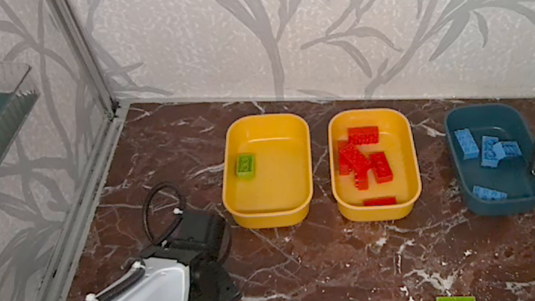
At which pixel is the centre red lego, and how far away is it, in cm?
(347, 153), 107.2 cm
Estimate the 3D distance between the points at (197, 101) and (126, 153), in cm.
19.5
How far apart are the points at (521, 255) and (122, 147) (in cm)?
82.7
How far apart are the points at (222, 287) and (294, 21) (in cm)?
55.2
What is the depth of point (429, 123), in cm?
119.6
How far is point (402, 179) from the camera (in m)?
1.088
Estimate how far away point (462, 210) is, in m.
1.053
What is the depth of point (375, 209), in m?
1.025
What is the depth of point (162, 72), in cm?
120.7
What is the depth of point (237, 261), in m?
0.985
